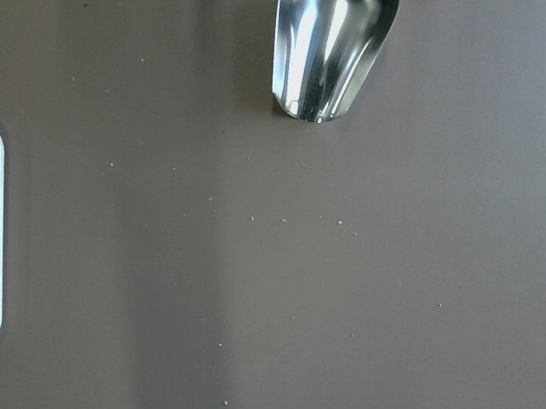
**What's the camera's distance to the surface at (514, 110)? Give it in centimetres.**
36.5 cm

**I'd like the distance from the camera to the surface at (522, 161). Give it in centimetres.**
36.7 cm

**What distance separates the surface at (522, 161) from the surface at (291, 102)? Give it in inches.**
8.6 in

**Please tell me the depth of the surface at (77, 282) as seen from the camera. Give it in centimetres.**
37.4 cm

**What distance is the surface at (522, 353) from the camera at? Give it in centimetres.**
37.8 cm

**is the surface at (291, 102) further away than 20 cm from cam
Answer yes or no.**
Yes

